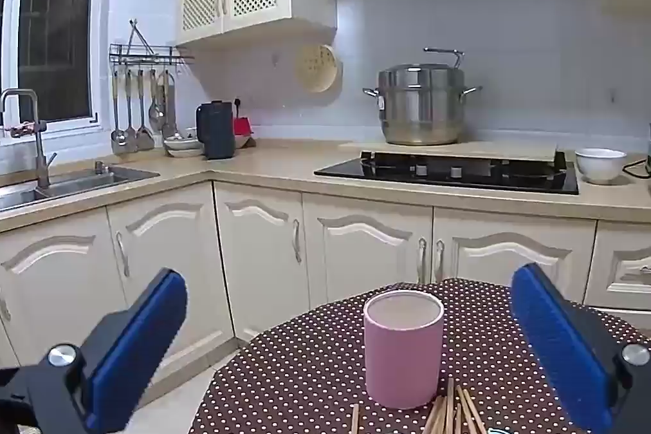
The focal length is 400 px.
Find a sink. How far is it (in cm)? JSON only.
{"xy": [42, 188], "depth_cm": 108.3}
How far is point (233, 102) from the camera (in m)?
2.053
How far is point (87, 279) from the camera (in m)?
0.939
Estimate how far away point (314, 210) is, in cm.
116.0
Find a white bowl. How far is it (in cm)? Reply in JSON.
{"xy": [599, 164], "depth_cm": 88.9}
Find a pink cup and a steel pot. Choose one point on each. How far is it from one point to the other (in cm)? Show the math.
Pink cup: at (403, 349), depth ≈ 34.7 cm
Steel pot: at (422, 105), depth ≈ 117.0 cm
Offset in the image plane ≈ 38.3 cm
Depth offset = 117.0 - 34.7 = 82.3 cm
Distance = sqrt(offset in the image plane^2 + depth offset^2) = sqrt(38.3^2 + 82.3^2) = 90.8 cm
